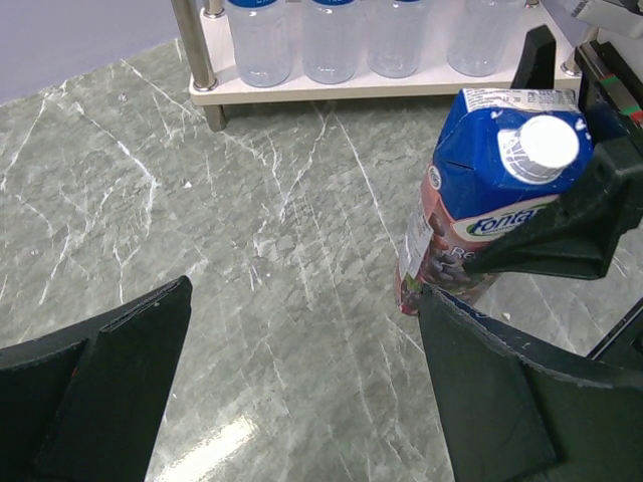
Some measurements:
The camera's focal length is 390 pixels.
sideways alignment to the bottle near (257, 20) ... Left by 64 mm
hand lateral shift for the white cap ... Right by 118 mm
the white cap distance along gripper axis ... 82 mm
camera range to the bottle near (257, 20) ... 404 mm
